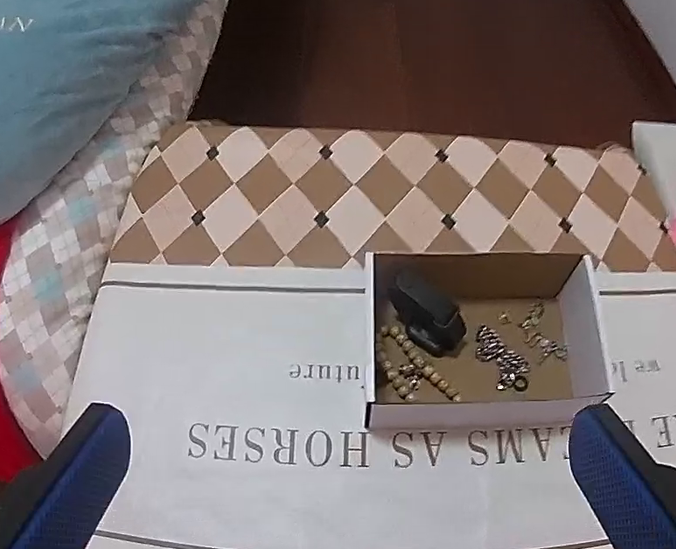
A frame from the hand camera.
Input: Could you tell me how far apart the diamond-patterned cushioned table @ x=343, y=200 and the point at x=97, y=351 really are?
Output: About 10.8in
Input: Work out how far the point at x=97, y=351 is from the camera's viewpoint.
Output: About 17.6in
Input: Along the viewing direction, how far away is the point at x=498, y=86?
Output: About 49.8in
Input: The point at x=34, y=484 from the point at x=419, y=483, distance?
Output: About 13.8in
